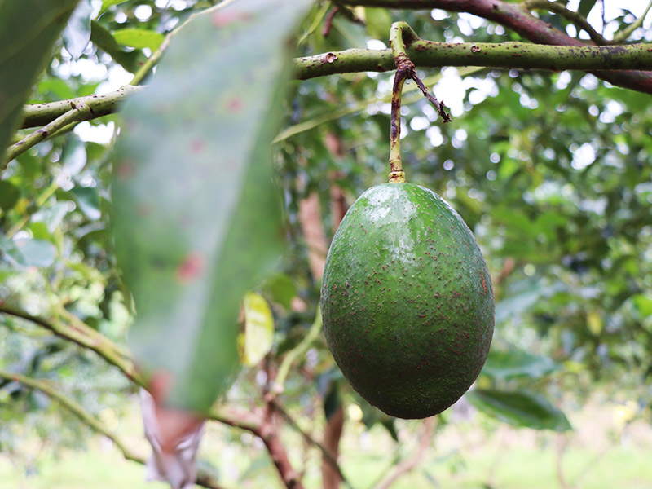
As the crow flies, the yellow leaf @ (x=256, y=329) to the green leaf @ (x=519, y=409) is twenty-four centimetres.
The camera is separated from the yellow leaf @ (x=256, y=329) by seventy-one centimetres.
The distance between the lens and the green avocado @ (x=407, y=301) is forty-three centimetres.
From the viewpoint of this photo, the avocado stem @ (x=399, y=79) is forty-one centimetres away.
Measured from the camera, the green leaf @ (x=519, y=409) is seventy-six centimetres away.
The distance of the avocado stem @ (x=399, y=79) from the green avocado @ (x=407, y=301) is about eleven centimetres.
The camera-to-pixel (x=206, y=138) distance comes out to twenty-eight centimetres.
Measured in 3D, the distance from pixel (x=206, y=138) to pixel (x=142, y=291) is five centimetres.
